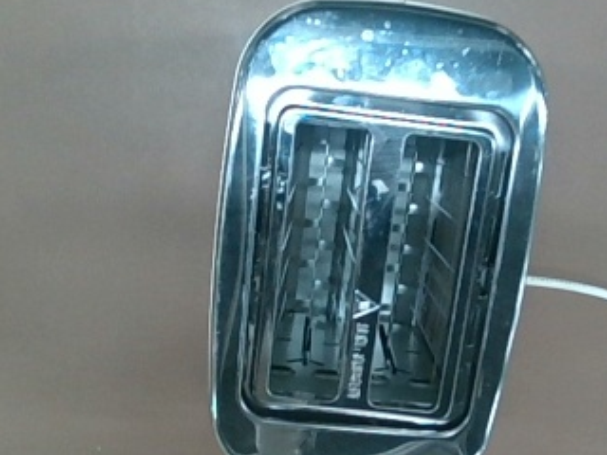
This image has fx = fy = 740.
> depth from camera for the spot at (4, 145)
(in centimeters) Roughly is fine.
54 cm
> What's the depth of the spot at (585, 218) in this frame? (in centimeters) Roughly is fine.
54 cm
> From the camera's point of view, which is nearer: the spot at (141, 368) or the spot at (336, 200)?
the spot at (336, 200)
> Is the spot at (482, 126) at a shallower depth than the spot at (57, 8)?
yes
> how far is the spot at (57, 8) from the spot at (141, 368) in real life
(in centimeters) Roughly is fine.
26 cm
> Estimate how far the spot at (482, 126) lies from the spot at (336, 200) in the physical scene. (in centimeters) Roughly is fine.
14 cm
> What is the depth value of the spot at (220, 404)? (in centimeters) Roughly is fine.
38 cm
